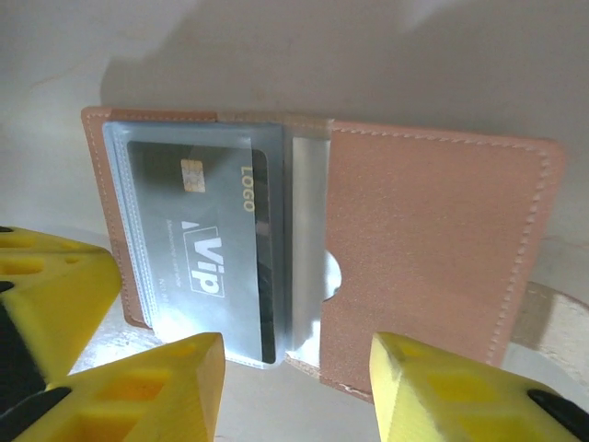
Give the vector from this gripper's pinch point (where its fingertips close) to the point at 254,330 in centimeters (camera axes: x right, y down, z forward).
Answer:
(-1.6, 0.9, 4.7)

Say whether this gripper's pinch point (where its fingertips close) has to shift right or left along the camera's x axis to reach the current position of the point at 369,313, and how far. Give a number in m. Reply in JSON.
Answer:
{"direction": "right", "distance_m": 0.025}

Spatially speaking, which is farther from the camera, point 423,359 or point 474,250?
point 474,250

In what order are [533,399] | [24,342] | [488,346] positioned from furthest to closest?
1. [488,346]
2. [24,342]
3. [533,399]

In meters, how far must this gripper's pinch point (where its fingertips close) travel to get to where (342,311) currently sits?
0.038

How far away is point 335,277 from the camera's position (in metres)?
0.125

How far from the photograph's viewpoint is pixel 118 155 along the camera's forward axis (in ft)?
0.430

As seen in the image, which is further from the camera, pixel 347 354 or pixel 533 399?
pixel 347 354

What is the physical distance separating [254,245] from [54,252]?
0.214 feet

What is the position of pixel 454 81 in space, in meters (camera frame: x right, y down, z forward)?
(0.044, -0.038, 0.099)

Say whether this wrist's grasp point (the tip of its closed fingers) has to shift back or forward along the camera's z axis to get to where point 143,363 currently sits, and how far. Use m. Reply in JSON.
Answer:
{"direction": "back", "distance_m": 0.021}

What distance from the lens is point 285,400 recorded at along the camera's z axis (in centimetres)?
17.2

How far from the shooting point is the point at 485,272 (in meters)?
0.107

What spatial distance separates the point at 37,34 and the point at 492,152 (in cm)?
16.3

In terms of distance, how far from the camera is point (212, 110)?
4.92 inches

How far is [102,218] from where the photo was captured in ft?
0.533

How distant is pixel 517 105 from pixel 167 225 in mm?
118

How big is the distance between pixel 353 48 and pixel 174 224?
0.278ft

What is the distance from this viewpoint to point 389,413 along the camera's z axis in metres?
0.076

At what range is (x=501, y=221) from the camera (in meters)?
0.101

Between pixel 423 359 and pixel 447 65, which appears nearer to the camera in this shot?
pixel 423 359

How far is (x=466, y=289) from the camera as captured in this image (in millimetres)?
110

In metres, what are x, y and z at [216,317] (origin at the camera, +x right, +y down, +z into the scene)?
(-0.030, 0.038, 0.144)

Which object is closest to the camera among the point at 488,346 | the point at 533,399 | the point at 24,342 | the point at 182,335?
the point at 533,399

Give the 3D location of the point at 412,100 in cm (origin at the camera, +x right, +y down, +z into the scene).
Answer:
(3.5, -3.5, 10.4)

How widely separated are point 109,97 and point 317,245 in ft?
0.316

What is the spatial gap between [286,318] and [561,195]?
3.81 inches
